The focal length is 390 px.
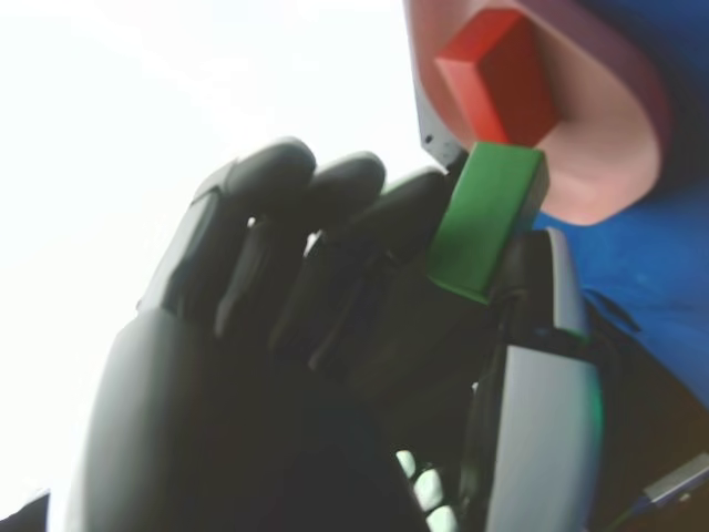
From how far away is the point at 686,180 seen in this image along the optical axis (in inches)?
5.67

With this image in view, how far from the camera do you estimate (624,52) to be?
117 mm

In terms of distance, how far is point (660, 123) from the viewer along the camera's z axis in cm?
11.5

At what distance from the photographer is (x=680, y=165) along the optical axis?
0.462 ft

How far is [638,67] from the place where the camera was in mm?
115
